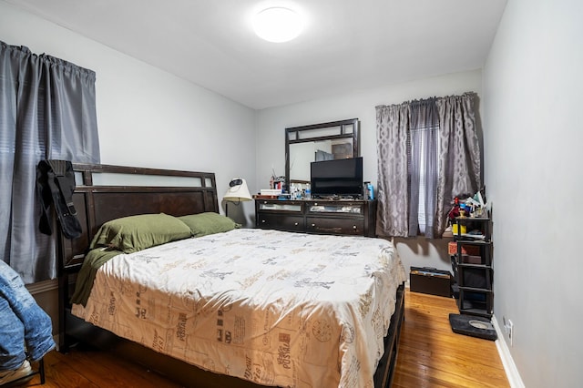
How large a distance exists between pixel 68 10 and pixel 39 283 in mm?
2183

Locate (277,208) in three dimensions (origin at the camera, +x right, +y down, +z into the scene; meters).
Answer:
(-0.21, 0.21, 3.98)

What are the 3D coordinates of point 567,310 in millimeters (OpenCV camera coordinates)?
(1075, 453, 1041)

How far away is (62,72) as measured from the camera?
223 centimetres

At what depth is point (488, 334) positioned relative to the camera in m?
2.23

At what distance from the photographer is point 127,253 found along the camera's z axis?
208cm

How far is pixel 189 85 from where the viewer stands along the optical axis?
3.51 meters

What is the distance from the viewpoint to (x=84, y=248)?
2256 millimetres

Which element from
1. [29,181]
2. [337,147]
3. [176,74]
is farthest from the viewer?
[337,147]

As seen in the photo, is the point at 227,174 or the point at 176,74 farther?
the point at 227,174

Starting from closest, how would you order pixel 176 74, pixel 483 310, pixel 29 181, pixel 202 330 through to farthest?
1. pixel 202 330
2. pixel 29 181
3. pixel 483 310
4. pixel 176 74

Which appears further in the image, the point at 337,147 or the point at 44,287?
the point at 337,147

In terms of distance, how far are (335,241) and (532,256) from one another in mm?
1399

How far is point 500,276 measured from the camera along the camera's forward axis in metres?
2.26

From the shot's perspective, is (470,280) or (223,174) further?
(223,174)

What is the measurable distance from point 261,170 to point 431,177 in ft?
8.82

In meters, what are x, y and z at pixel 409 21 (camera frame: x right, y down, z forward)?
(0.99, -1.45, 2.25)

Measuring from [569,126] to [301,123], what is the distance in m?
3.55

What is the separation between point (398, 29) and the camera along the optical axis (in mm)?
2361

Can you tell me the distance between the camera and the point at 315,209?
3699mm

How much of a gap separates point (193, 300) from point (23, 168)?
1764 millimetres

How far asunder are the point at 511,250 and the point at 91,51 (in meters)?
3.91

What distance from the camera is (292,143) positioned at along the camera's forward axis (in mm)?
4383
